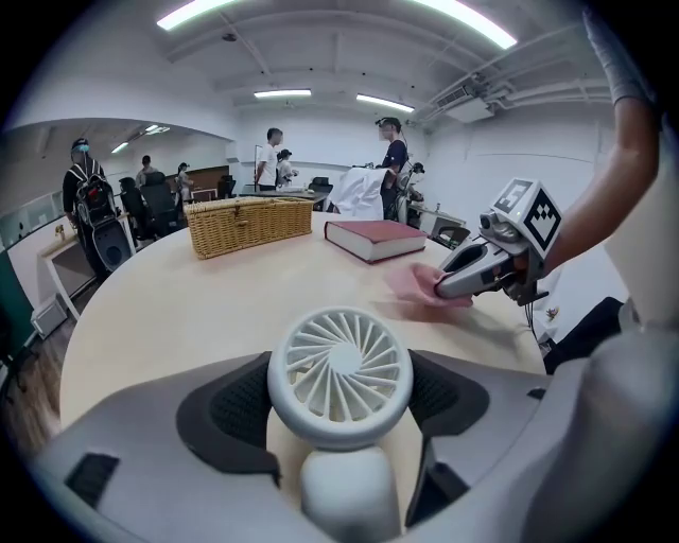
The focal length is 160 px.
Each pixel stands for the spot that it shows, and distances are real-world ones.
Straight-line distance, point (315, 223) to point (303, 152): 451.9 centimetres.
Straight-line distance, point (417, 143) to point (212, 353): 571.6 centimetres.
Straight-line distance, point (296, 391) to point (444, 349): 17.5 centimetres.
The depth of point (417, 143) is 358.0 centimetres.
Point (303, 152) sits 369.5 centimetres from the camera.
Checking point (212, 353) against point (395, 415), the one with less depth is point (395, 415).
